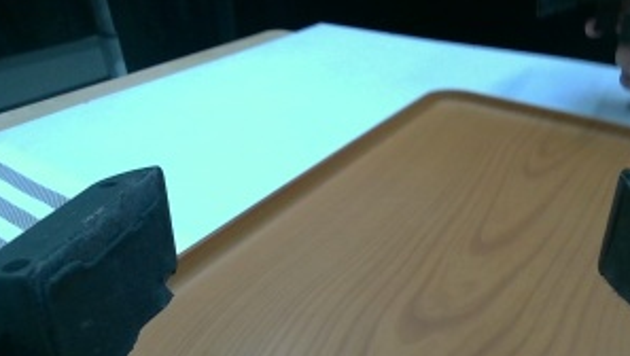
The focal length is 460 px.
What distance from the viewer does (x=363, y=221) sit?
11.09 inches

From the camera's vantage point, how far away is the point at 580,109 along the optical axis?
0.44 metres

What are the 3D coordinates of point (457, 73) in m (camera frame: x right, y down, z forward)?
(0.170, -0.125, 0.545)

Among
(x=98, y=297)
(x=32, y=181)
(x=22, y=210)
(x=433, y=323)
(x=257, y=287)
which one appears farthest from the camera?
(x=32, y=181)

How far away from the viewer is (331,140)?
1.274 feet

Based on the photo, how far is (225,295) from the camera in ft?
0.76

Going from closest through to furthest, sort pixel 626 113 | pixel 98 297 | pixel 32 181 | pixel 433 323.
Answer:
1. pixel 98 297
2. pixel 433 323
3. pixel 32 181
4. pixel 626 113

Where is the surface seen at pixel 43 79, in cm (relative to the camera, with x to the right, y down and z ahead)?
(-91.5, -33.1, 165.8)

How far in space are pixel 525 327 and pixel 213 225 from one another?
0.611ft

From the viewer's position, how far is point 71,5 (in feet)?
5.41

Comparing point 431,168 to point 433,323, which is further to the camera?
point 431,168

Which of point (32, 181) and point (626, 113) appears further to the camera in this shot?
point (626, 113)

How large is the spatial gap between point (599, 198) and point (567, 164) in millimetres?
47

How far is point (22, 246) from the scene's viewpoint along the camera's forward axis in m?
0.07

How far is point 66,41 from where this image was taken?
1.68 metres

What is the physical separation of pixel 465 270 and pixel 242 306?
11.7 centimetres

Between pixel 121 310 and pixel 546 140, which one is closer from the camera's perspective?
pixel 121 310

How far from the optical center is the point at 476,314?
21.3cm

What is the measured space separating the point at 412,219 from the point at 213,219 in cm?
12.5

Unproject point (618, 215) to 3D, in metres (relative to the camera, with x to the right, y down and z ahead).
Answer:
(0.055, 0.007, 0.079)

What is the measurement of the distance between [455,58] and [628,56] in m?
0.22

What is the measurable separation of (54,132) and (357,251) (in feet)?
1.01

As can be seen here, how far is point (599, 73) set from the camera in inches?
21.03
